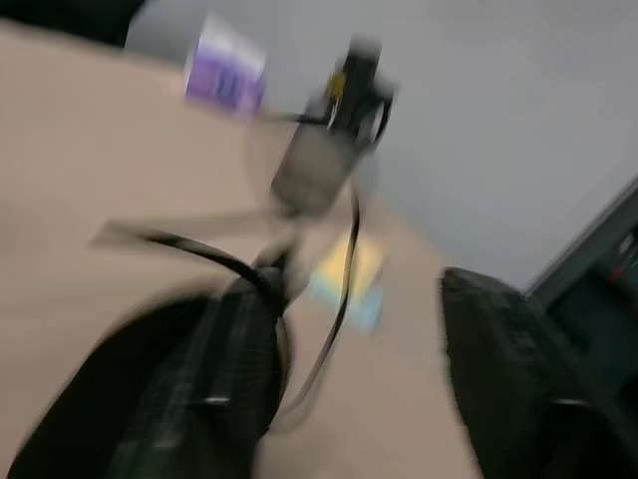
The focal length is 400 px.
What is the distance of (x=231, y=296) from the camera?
0.268ft

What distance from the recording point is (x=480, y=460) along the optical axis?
71 mm

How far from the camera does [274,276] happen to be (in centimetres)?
9.8

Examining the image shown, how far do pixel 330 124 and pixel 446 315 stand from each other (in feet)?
1.184

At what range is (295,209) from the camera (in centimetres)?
45.1

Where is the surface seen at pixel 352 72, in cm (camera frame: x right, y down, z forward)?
(4.2, -17.8, 40.8)

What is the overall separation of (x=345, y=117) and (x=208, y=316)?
373mm

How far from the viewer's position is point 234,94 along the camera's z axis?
638mm

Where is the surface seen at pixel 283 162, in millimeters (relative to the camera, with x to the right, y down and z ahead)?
(-34, -94, 460)

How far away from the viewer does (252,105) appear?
26.42 inches

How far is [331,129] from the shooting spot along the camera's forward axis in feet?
1.381

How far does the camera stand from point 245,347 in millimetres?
68

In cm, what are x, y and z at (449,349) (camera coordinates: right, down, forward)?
(3.0, 2.4, 8.6)

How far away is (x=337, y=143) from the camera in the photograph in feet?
1.389
